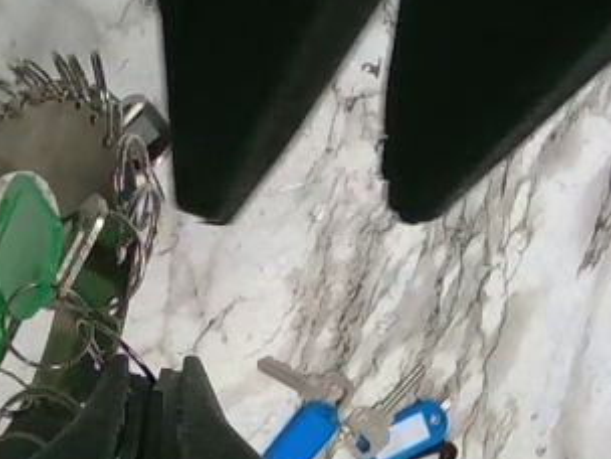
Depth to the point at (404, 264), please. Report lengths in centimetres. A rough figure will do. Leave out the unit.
36

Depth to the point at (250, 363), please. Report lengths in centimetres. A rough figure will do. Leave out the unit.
34

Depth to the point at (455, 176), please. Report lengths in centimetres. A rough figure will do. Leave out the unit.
13

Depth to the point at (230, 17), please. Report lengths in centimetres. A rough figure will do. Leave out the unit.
10

